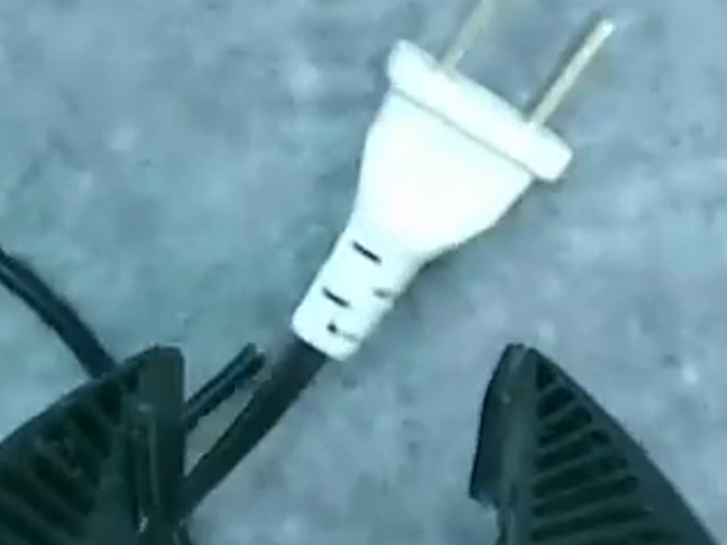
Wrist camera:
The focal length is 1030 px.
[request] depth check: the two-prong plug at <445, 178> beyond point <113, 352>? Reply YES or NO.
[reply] NO
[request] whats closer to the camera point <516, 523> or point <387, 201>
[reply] point <516, 523>
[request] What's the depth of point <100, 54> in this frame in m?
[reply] 0.137 metres
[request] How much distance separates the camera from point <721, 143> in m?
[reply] 0.129 metres
